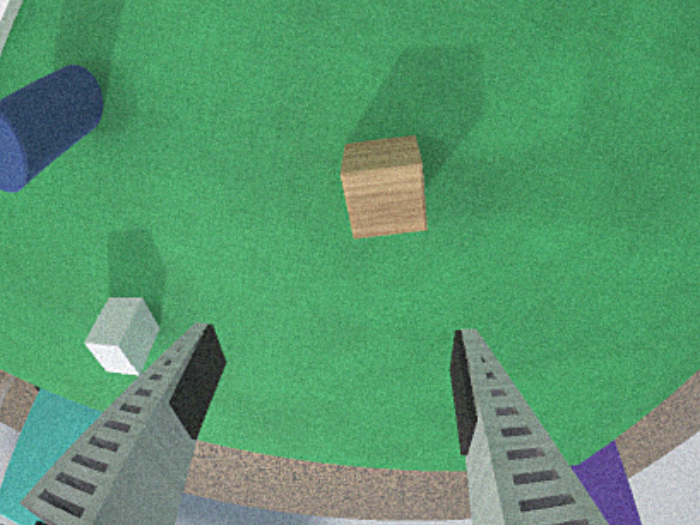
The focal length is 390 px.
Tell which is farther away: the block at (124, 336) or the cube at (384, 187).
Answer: That would be the block.
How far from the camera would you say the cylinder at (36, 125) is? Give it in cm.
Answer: It's 11 cm away.
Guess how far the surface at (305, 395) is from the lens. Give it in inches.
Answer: Maybe 12 in.
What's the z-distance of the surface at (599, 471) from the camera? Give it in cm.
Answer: It's roughly 173 cm from the lens.
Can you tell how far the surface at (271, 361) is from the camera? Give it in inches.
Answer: I'd estimate 10 in.
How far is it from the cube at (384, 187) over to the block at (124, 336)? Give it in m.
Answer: About 0.18 m apart.
